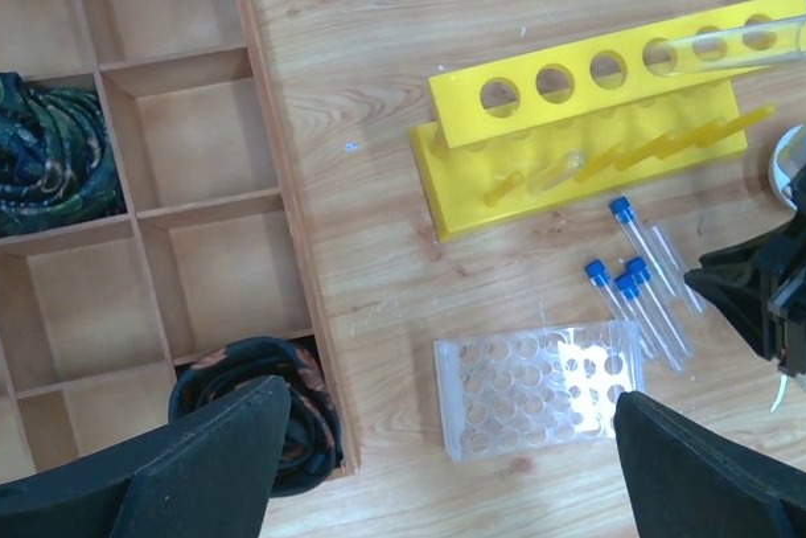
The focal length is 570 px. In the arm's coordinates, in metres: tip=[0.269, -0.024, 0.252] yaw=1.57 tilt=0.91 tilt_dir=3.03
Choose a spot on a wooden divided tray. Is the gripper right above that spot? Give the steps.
Wooden divided tray: pixel (46, 324)
Spot straight below the gripper: (404, 359)
Gap right in the image ≈ -0.223 m
Gap up in the image ≈ 0.019 m
Image right, in the arm's axes = (cos(yaw), sin(yaw)) = (cos(1.57), sin(1.57)) = (0.001, 1.000)
Image up, in the arm's axes = (-sin(yaw), cos(yaw)) = (-1.000, 0.001)
Move = gap right × image right + gap up × image up = -0.223 × (0.001, 1.000) + 0.019 × (-1.000, 0.001) = (-0.019, -0.223) m
Target = tip + move = (0.269, -0.024) + (-0.019, -0.223) = (0.250, -0.247) m
Length of the move = √((-0.019)² + (-0.223)²) = 0.224 m
Lined up (within 0.02 m)? 0.224 ≥ 0.02, so no
